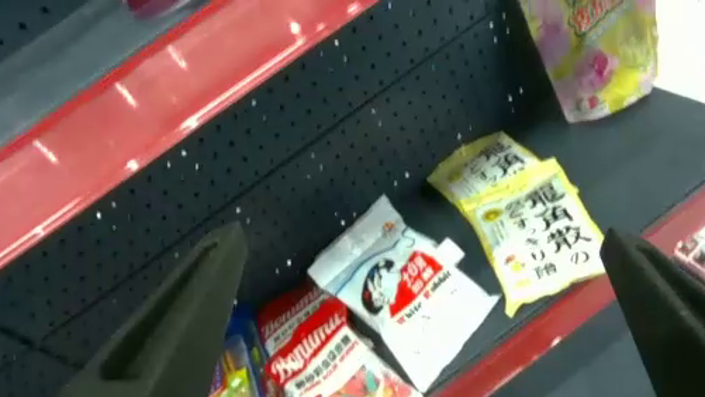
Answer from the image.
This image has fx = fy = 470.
Q: Taking the white bag at x=408, y=287 as the reference point, is the yellow pouch to the right or to the left in the picture?
A: right
Q: Is the yellow pouch too wide for a 2 in grip? Yes or no?
A: yes
Q: For the yellow pouch to reach the white bag at x=408, y=287, which vertical direction in the image does it need to move?
A: down
